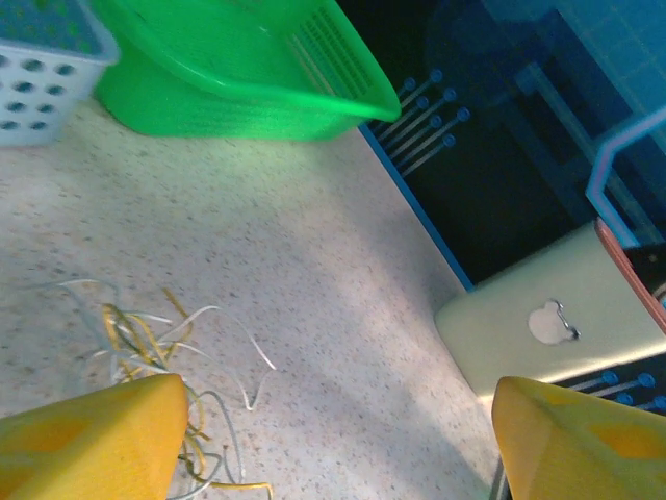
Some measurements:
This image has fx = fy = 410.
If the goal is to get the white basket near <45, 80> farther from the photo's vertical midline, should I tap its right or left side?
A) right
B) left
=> A
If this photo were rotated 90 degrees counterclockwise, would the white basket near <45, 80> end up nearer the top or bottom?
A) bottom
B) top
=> A
